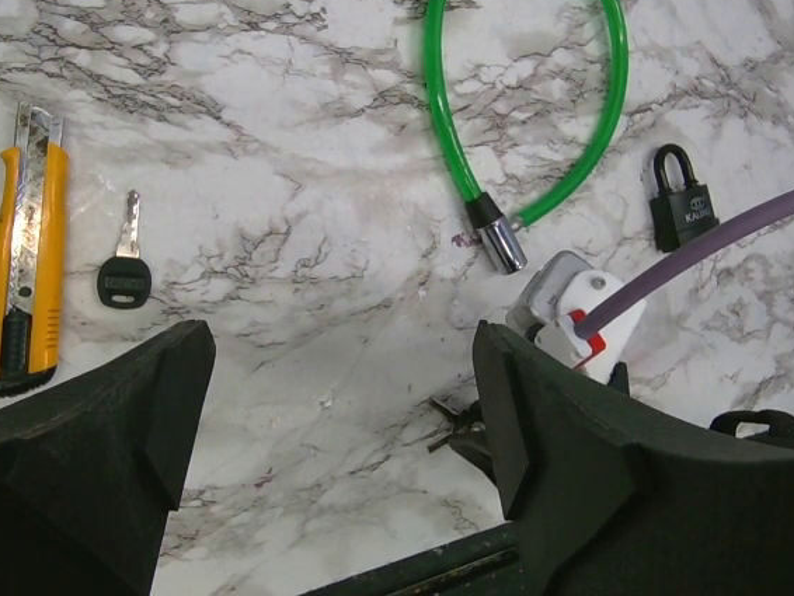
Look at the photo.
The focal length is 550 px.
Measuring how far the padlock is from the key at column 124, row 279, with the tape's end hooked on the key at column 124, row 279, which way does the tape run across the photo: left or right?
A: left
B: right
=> B
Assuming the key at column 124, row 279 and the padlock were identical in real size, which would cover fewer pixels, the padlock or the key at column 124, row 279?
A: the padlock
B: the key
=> A
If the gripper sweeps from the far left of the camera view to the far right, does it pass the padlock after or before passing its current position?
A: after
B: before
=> A
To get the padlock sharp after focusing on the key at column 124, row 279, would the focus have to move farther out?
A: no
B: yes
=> B
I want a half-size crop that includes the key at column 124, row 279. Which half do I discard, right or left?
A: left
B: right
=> B
